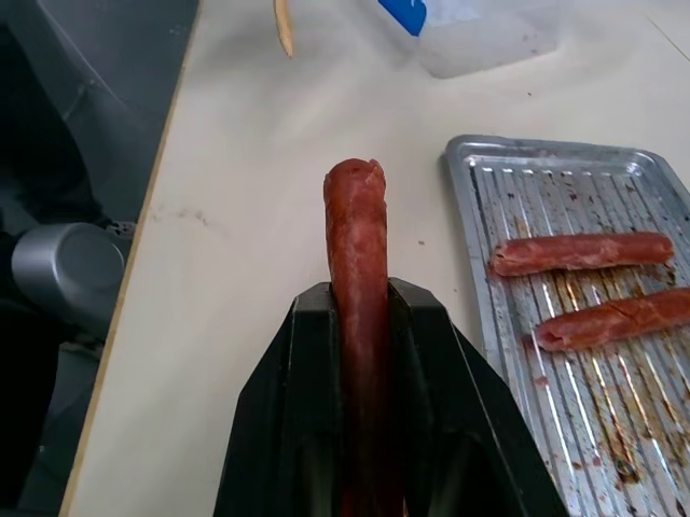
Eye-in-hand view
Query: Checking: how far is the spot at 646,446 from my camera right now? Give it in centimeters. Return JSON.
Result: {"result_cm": 17.0}
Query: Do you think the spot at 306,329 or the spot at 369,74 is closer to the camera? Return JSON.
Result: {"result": "spot at 306,329"}
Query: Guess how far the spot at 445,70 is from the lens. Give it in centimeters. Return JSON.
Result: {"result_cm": 32.5}
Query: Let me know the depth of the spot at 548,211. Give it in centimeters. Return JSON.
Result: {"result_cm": 23.9}
